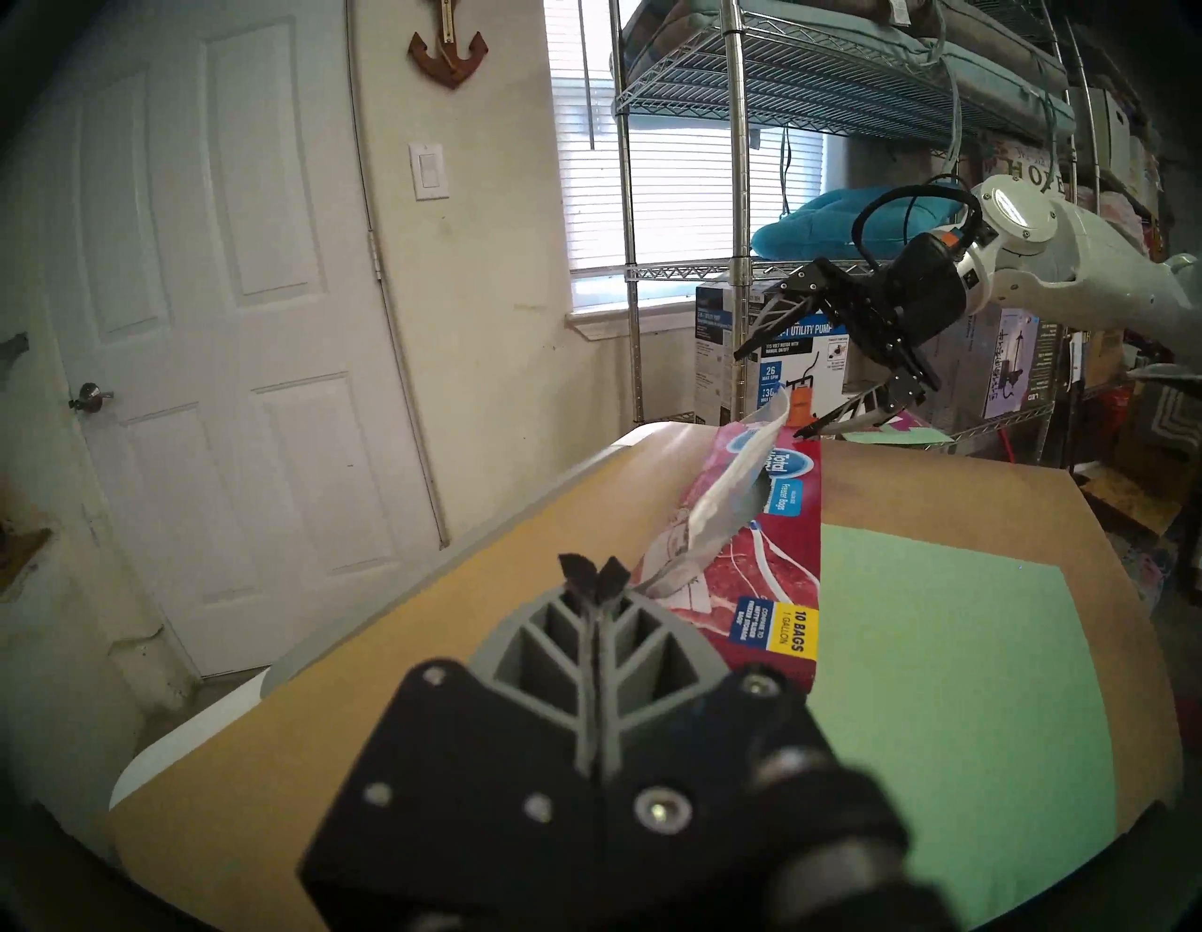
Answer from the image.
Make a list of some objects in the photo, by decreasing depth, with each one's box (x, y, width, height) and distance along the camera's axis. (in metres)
- white window blind: [544, 0, 280, 276], 1.115 m
- teal cushion: [751, 186, 210, 75], 0.976 m
- white light switch: [409, 143, 40, 58], 0.890 m
- wooden anchor decoration: [408, 0, 80, 89], 0.801 m
- metal wire shelf: [615, 11, 412, 135], 0.727 m

